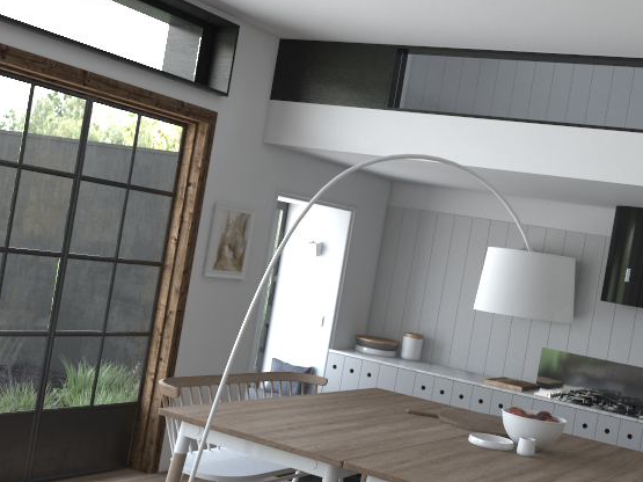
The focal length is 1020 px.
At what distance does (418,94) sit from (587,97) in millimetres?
1066

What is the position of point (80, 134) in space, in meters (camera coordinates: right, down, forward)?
(-1.31, -0.57, 5.59)

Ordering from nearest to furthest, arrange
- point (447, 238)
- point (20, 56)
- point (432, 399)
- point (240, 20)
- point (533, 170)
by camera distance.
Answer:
point (20, 56)
point (533, 170)
point (240, 20)
point (432, 399)
point (447, 238)

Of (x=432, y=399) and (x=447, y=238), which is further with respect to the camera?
(x=447, y=238)

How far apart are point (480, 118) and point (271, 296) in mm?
2828

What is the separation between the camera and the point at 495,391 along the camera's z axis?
23.7ft

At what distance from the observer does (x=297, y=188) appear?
722 centimetres

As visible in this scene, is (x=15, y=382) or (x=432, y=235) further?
(x=432, y=235)

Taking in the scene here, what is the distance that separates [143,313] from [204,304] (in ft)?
1.42

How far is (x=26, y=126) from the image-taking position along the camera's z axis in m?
5.25

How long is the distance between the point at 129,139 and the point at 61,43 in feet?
2.81

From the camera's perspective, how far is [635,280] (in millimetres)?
6928

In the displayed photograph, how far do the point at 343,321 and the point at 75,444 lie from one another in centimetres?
273

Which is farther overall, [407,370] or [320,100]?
[407,370]

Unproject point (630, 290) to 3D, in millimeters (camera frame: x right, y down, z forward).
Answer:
(2115, 337, 6935)

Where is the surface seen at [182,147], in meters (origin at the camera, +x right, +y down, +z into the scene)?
(-0.86, -0.57, 6.32)

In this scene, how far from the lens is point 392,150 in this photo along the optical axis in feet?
20.6

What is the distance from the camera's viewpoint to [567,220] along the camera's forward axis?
7.64m

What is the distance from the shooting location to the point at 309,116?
6.61 metres

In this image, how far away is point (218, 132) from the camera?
6.37 m

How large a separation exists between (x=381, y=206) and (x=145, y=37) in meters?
3.01

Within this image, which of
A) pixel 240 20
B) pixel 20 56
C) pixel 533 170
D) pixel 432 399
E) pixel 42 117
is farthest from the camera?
pixel 432 399

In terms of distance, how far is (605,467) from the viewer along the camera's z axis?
4.74 meters
